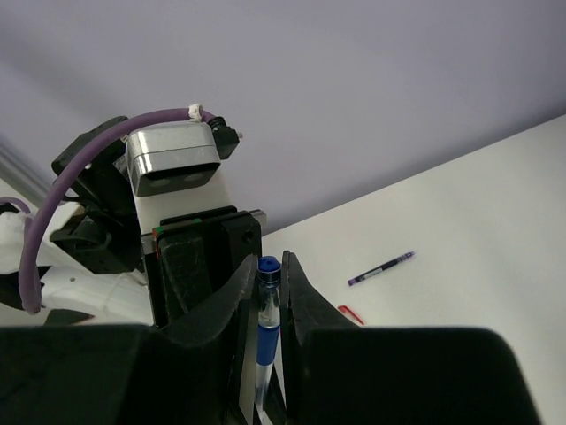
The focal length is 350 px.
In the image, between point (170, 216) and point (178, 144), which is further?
point (170, 216)

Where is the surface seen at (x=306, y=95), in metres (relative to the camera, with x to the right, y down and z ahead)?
(0.036, -0.200, 0.583)

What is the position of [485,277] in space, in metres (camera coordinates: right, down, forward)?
(0.280, 0.087, 0.481)

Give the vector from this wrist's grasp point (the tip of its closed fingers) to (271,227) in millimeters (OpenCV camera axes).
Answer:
(-23, 10, 634)

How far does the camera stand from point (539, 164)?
0.572 m

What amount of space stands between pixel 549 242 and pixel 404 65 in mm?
337

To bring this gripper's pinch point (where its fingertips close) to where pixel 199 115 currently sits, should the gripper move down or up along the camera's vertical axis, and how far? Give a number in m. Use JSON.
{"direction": "up", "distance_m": 0.072}

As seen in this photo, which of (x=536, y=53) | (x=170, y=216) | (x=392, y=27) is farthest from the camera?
(x=536, y=53)

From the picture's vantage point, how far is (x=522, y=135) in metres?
0.628

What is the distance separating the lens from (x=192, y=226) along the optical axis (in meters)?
0.203

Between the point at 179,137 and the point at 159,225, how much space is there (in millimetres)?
57

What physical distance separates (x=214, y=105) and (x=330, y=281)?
1.152 feet

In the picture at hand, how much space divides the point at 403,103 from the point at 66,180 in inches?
21.74

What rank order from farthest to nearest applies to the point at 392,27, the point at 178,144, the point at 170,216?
the point at 392,27
the point at 170,216
the point at 178,144

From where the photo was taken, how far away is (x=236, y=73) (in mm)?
551

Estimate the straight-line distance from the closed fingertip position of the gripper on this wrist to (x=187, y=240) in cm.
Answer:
6.6

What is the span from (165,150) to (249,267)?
82 millimetres

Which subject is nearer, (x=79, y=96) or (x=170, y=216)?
(x=170, y=216)

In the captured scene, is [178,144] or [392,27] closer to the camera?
[178,144]

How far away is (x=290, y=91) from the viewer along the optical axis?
577 mm

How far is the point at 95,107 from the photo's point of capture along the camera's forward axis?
55.5cm

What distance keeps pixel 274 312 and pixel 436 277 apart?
43.7 centimetres

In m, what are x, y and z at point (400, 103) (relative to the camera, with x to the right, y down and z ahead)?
(0.200, -0.193, 0.602)

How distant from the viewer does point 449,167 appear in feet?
2.131

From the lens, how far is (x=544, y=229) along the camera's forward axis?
0.493 m

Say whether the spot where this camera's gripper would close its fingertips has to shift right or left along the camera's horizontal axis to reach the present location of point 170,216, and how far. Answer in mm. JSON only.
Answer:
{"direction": "left", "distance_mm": 62}

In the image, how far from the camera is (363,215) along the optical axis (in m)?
0.657
